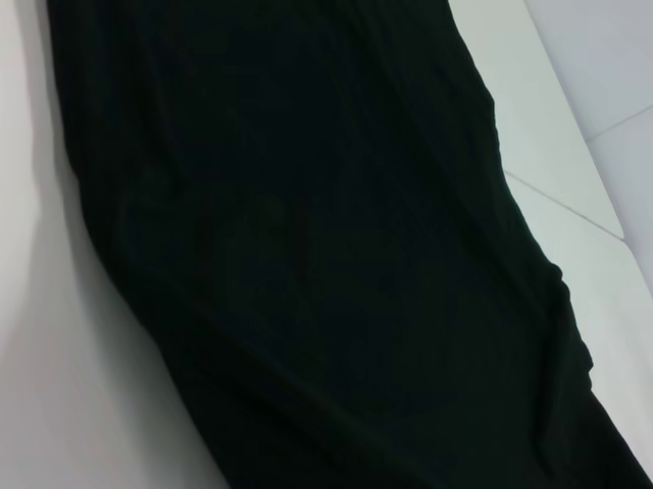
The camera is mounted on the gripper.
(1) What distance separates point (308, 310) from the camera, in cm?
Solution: 31.4 cm.
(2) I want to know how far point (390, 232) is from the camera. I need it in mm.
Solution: 407 mm.
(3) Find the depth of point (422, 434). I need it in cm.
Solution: 34.3 cm.
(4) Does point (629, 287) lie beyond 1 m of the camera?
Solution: No.
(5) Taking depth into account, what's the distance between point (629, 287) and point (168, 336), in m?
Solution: 0.738 m.
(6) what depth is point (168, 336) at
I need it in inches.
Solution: 9.6 in.
